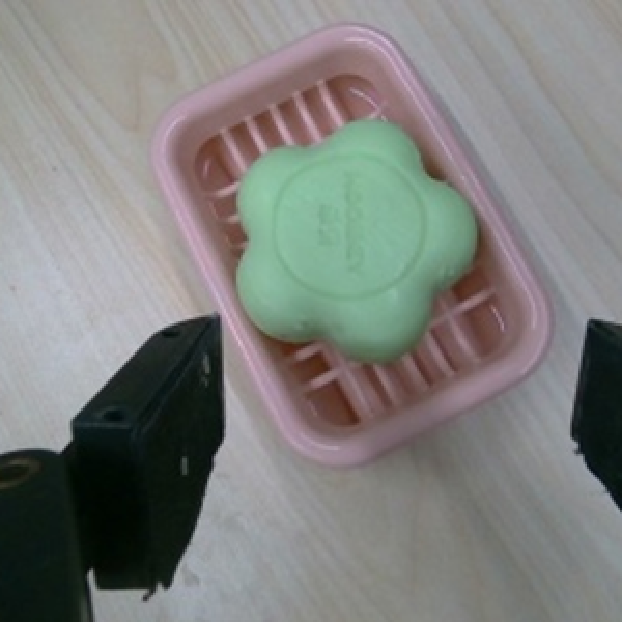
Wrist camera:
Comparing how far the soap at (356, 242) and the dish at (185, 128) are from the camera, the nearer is the soap.
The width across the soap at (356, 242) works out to 0.060 m.
